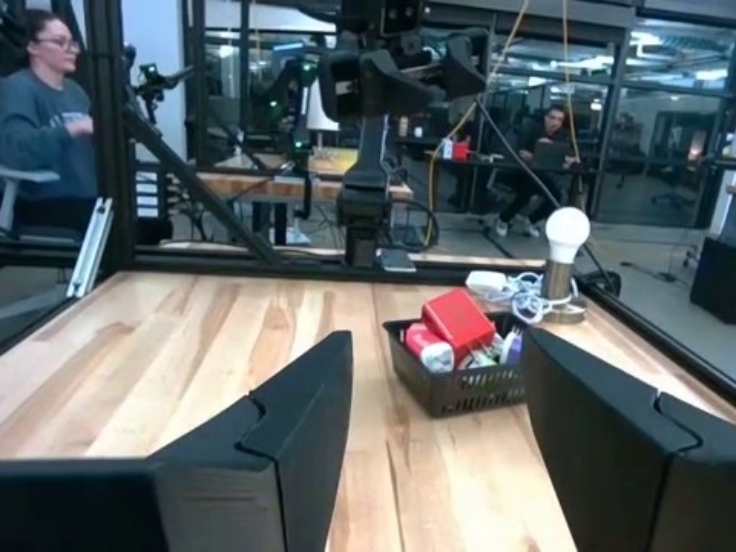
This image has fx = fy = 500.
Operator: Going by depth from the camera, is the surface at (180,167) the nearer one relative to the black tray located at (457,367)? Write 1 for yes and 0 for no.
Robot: 0
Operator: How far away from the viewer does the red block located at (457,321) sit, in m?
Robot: 0.449
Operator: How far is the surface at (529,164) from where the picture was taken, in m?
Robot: 4.175
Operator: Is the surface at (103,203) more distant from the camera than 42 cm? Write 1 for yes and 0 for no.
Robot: 1
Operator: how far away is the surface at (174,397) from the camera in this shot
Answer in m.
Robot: 0.449
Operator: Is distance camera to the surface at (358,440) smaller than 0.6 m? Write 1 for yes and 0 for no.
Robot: 1
